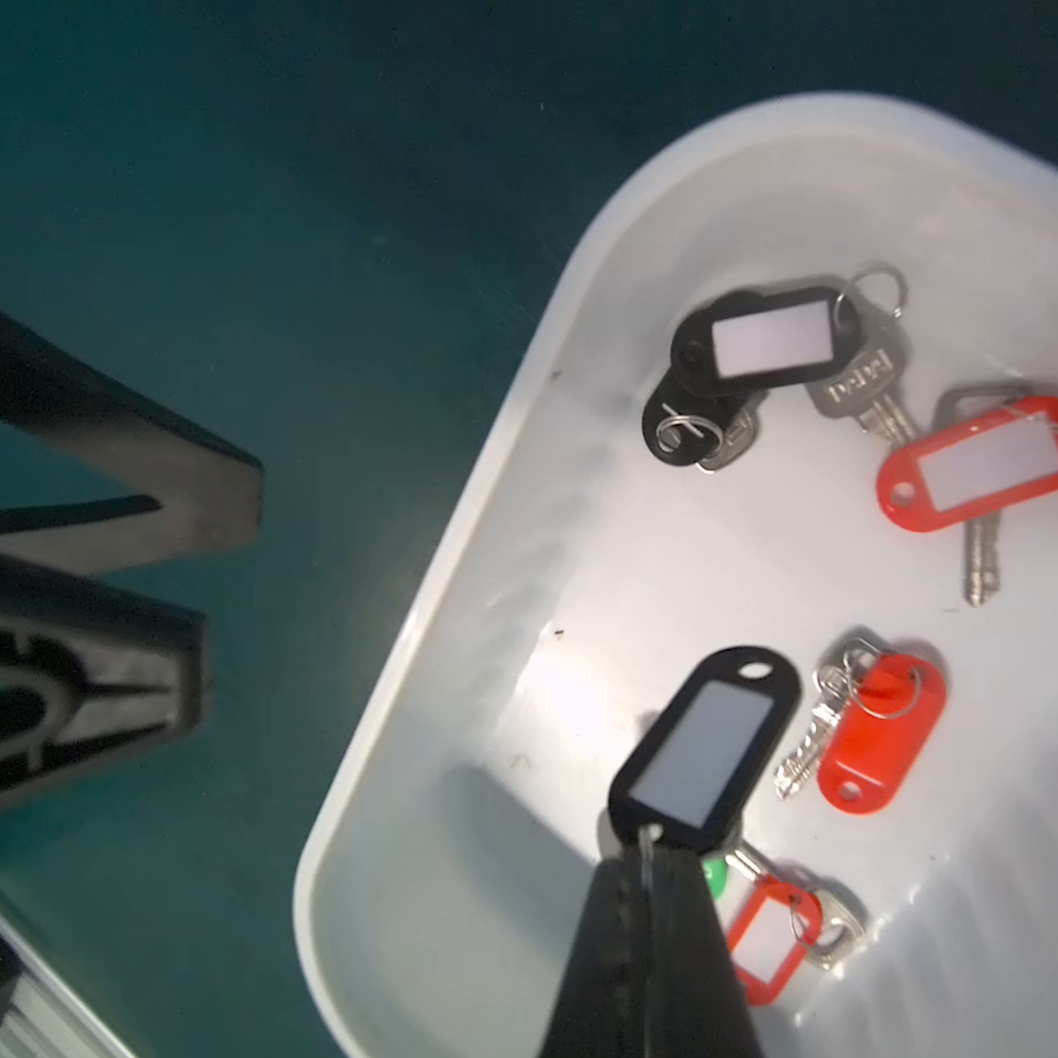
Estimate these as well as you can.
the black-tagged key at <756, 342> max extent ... 48 mm
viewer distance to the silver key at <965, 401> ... 158 mm
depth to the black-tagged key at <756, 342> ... 161 mm
